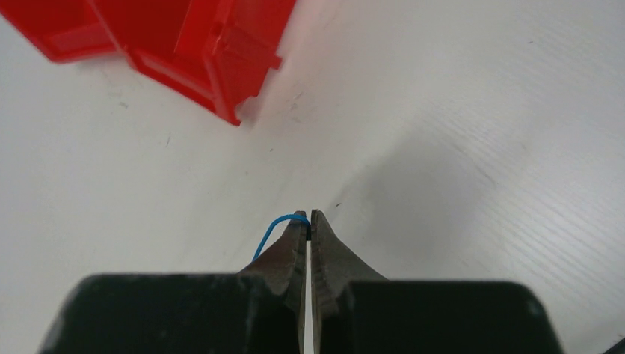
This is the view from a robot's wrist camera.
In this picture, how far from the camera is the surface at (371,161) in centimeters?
24.3 centimetres.
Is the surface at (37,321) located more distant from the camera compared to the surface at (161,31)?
Yes.
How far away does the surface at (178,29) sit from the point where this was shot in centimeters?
28.9 centimetres.
